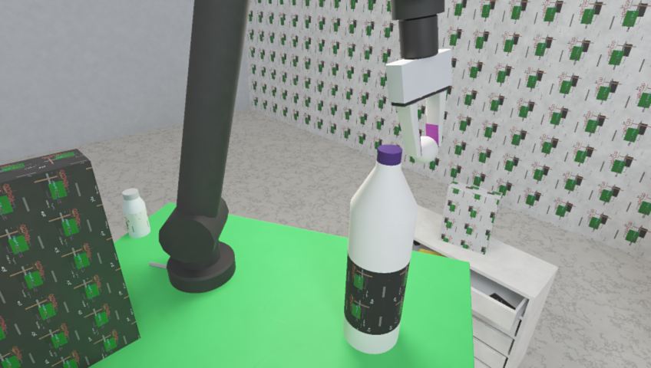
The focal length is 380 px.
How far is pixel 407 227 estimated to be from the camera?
0.468m

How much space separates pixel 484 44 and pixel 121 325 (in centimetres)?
242.3

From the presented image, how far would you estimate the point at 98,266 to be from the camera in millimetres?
492

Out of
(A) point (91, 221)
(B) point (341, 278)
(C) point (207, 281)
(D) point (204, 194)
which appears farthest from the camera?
(B) point (341, 278)

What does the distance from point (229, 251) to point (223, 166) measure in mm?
192

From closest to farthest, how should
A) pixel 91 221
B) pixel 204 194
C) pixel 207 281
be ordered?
1. pixel 91 221
2. pixel 204 194
3. pixel 207 281

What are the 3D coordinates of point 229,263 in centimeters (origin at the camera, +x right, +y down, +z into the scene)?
(-17.5, 14.5, 68.8)

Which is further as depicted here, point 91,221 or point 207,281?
point 207,281

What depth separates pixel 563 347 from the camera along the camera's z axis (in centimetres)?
152.0

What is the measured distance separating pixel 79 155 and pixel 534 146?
2411 millimetres

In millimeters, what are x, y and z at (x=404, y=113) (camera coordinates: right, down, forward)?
(115, -103, 545)

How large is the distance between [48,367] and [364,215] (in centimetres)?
45.5

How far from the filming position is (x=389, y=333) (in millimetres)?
550

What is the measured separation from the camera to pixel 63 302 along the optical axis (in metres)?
0.475

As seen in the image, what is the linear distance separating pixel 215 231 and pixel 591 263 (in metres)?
2.141

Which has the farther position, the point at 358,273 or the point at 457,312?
the point at 457,312

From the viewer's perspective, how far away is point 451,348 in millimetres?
574

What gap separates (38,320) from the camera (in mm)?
460

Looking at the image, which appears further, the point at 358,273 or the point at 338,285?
the point at 338,285

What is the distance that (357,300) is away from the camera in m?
0.528

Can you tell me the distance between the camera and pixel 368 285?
0.506 meters

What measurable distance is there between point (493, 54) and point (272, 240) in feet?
6.816

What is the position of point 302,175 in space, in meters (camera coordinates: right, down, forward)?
(-0.174, -0.068, 2.888)
